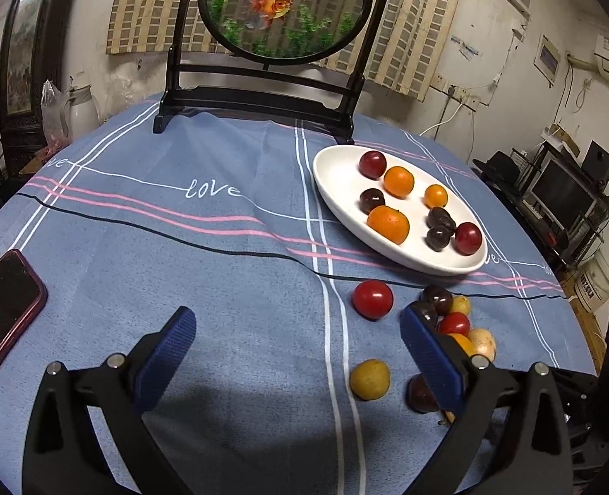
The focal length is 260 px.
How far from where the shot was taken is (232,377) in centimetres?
13.7

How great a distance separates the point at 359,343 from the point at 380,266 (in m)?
0.087

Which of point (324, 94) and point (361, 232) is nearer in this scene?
point (361, 232)

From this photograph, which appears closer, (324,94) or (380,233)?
(380,233)

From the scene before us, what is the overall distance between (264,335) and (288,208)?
0.147 m

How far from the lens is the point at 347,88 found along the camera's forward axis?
1.341ft

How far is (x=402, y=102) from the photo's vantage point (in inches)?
39.16

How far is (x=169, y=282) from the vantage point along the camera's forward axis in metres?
0.170

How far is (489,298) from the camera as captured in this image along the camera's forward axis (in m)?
0.247

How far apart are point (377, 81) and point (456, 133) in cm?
59.6

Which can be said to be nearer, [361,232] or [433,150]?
[361,232]

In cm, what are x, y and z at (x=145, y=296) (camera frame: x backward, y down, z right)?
(-15.5, 3.7, -11.5)

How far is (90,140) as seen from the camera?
9.83 inches

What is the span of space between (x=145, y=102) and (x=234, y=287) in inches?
18.70

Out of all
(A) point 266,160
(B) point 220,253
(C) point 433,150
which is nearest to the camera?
(B) point 220,253

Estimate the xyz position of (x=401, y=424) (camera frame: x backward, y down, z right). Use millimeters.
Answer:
(-135, 123, 67)

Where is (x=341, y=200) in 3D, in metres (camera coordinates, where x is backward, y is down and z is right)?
(-0.296, -0.055, 0.044)

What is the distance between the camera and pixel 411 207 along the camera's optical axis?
0.337 meters

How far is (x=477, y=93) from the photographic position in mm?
921

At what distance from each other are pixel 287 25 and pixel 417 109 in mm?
956

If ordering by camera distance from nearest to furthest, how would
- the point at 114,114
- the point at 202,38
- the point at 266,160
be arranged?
the point at 266,160, the point at 202,38, the point at 114,114

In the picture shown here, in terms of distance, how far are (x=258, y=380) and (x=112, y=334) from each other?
0.104 m

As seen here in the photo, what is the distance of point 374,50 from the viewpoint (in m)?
0.784
